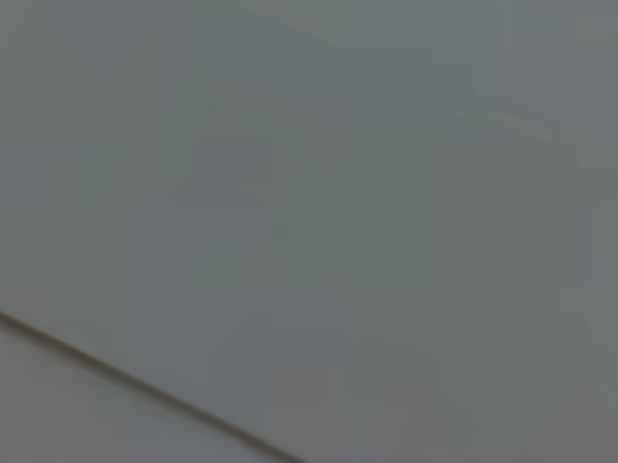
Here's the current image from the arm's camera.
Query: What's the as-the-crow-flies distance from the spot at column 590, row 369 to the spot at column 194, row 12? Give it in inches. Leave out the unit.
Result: 5.6
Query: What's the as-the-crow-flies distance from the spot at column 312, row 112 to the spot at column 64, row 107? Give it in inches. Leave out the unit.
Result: 2.2
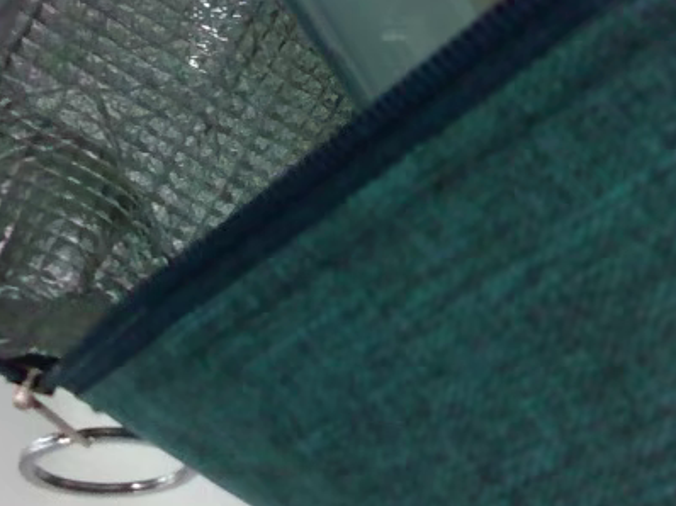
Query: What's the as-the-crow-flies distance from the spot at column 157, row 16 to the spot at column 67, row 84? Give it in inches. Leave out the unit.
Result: 1.1
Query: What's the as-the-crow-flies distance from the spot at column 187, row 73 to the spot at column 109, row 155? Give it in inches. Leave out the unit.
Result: 1.2
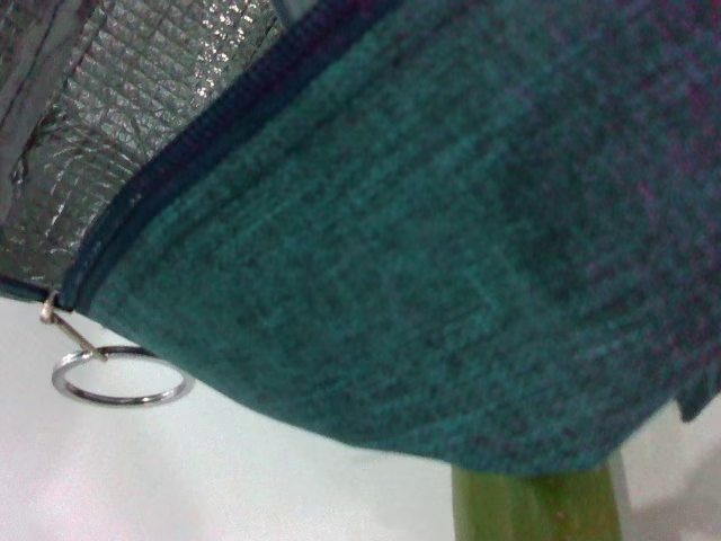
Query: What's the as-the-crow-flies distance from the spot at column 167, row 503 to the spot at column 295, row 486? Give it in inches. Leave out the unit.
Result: 2.0
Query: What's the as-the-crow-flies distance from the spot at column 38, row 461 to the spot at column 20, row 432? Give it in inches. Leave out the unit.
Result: 0.5
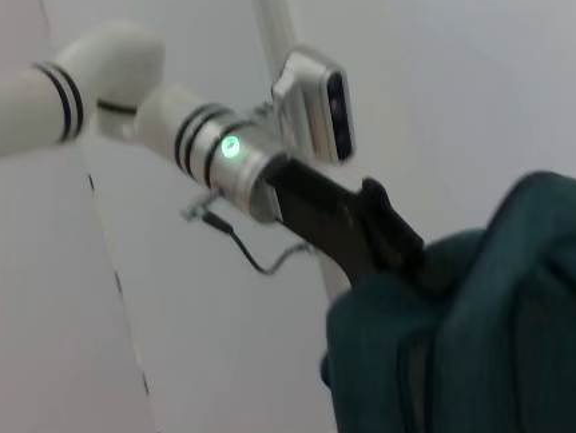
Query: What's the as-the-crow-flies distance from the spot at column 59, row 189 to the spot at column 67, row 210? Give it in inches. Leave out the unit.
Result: 1.6
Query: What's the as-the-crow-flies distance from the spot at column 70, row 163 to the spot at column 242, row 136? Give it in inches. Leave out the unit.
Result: 37.3
